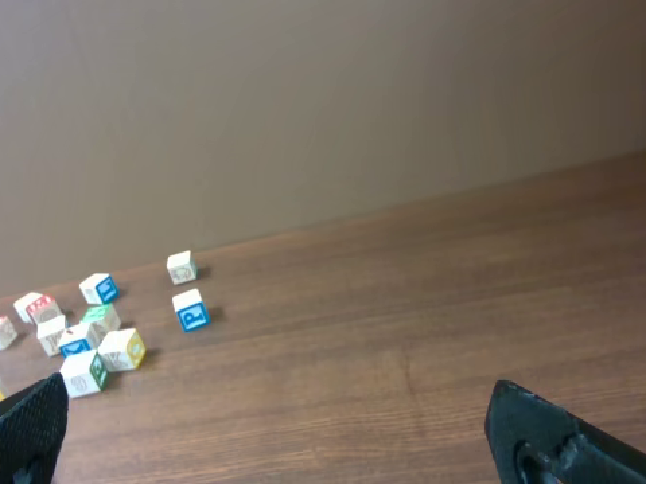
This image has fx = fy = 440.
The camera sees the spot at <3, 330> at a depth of 49.7 centimeters.
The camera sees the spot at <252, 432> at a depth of 31.8 centimeters.
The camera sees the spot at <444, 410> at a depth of 31.3 centimeters.
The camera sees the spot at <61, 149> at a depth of 55.6 centimeters.
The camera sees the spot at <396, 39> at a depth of 54.4 centimeters.
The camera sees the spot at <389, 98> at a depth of 57.4 centimeters.
